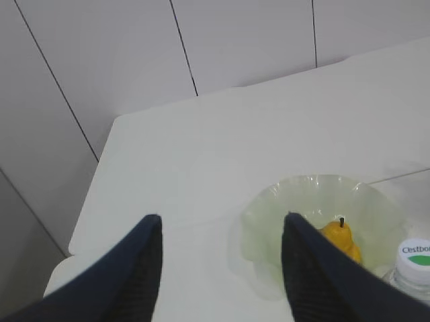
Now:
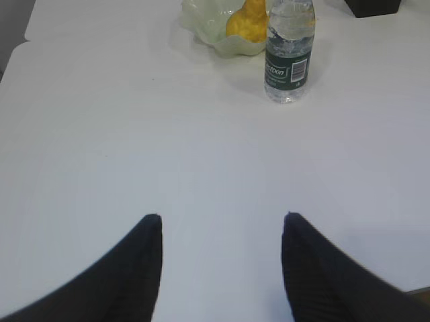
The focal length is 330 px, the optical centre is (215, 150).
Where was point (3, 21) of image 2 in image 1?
[57, 193]
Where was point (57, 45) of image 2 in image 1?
hidden
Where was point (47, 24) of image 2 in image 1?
[94, 231]
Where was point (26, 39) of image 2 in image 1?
[70, 254]
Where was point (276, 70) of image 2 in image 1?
out of view
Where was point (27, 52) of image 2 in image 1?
[68, 274]
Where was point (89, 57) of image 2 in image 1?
hidden
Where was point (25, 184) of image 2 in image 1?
out of view
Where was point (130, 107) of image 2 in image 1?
out of view
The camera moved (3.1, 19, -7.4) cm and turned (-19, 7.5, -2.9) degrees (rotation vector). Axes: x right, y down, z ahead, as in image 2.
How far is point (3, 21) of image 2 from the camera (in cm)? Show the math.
In image 1: (57, 193)
Lens distortion: small
With the camera's turn undone = (57, 193) rotated by (19, -7.5, 2.9) degrees = (-3, 71)
Disparity in y = 71 − 21 = 50 px
Pixels from centre = 71 − 150 = -79 px
Depth = (focal length × move down − pixels from centre × move ahead) ÷ disparity = (330 × 19 − (-79) × (-7.4)) ÷ 50 = (6270 − 584.6) ÷ 50 = 5685.4 ÷ 50 = 113.7 cm
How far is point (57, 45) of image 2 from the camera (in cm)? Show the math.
In image 1: hidden, so can't triangulate
Depth by eye ≈ 63.1 cm
